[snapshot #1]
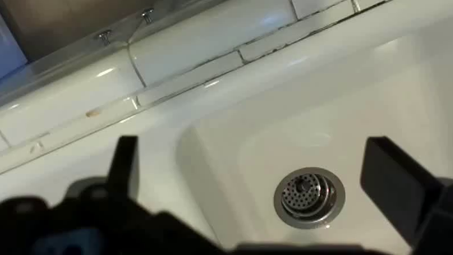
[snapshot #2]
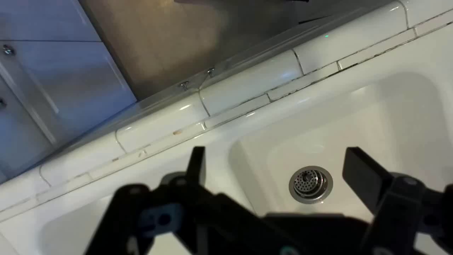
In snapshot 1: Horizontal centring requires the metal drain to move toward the left.
